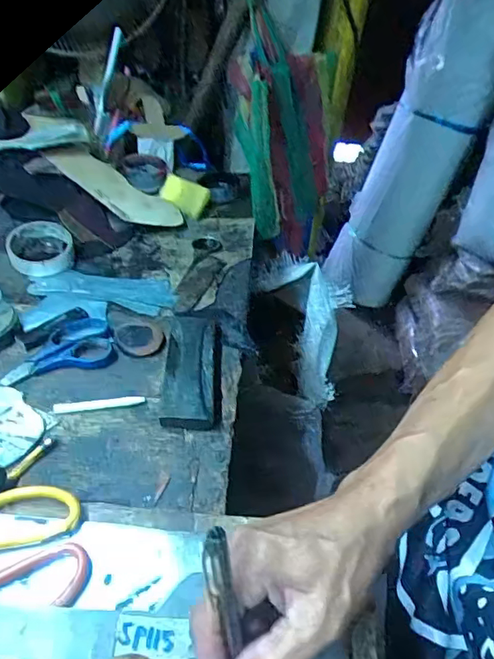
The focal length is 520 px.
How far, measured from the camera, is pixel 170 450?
1.570ft

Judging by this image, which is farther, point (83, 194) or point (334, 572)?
point (83, 194)

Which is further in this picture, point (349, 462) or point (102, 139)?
point (349, 462)

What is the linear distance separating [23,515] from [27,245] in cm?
43.5

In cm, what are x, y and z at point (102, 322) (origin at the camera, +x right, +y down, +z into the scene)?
(-16.5, -0.8, 59.6)

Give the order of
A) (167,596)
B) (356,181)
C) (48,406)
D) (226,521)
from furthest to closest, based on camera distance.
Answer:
(356,181) → (48,406) → (226,521) → (167,596)

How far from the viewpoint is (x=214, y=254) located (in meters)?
0.765

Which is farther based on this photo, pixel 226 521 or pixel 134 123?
pixel 134 123

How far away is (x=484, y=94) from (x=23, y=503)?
179.0cm

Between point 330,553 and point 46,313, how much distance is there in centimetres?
45.3

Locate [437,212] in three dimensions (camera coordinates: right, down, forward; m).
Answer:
(0.686, -0.419, 1.879)

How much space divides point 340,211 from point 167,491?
2049mm

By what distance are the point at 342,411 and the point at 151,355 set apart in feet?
3.995

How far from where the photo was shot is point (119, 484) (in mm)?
447

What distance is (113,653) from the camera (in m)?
0.320

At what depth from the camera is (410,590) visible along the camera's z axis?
0.443 meters

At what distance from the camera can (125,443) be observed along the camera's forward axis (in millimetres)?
482

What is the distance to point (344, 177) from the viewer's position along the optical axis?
2586 millimetres

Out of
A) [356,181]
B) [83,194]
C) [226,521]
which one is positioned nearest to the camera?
[226,521]

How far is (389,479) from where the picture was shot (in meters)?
0.313

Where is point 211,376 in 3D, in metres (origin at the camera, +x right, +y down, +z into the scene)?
(-0.037, 0.049, 0.538)

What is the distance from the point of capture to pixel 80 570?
361mm

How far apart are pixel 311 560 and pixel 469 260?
1557mm
